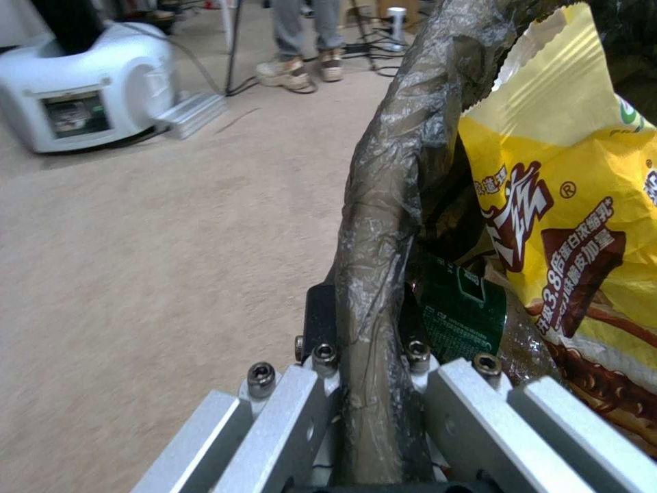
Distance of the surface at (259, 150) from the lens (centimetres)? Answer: 105.2 cm.
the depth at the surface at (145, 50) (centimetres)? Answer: 110.4 cm.
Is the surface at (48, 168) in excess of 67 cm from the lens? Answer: Yep.
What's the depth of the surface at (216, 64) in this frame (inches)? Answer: 68.1 in.
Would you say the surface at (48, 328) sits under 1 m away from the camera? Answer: Yep.
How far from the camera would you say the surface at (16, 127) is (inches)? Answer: 40.8 in.
